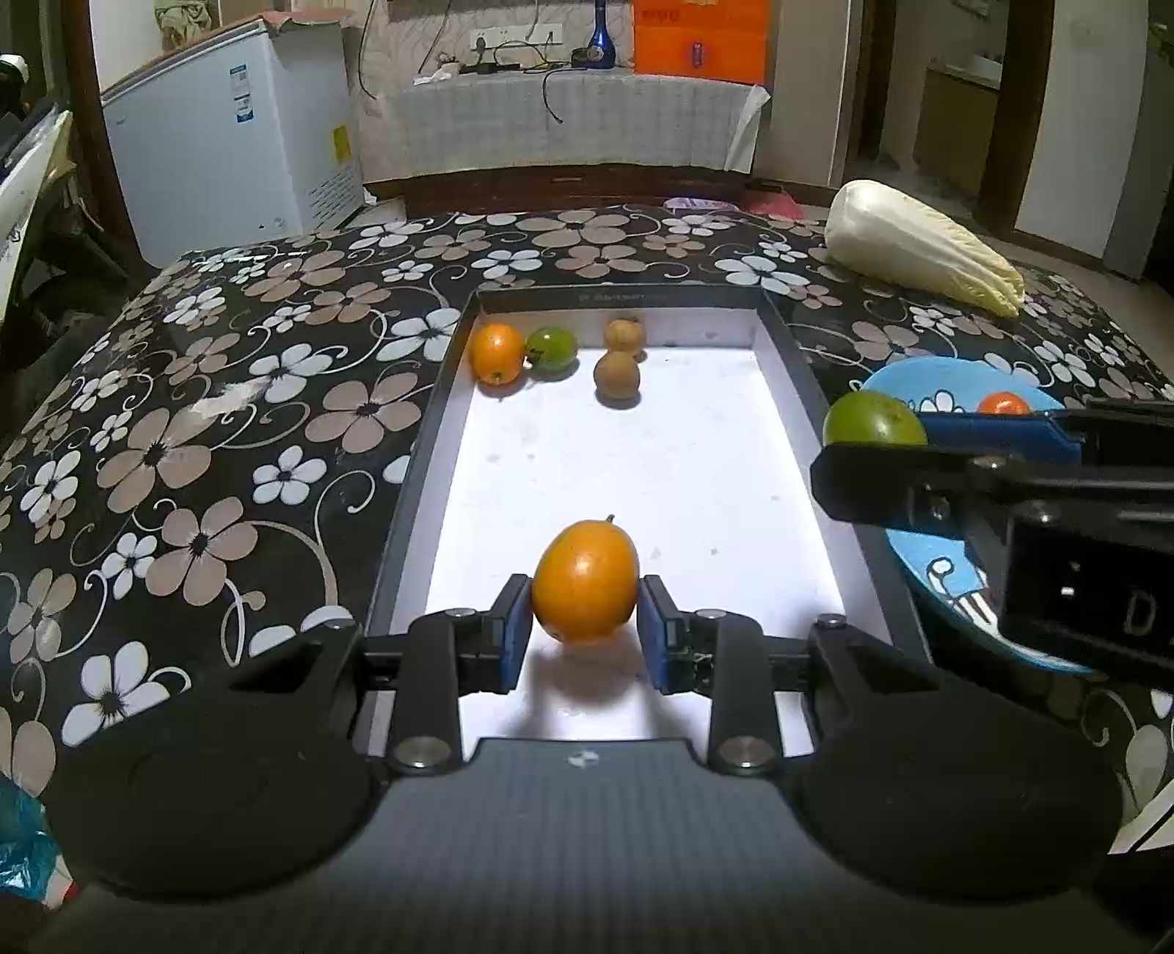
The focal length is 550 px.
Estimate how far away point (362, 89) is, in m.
1.689
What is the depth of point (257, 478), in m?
0.262
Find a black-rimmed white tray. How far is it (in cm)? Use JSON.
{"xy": [422, 455], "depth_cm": 21.8}
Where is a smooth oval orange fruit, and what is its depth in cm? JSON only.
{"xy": [585, 580], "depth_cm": 14.4}
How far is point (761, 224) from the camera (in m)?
0.510
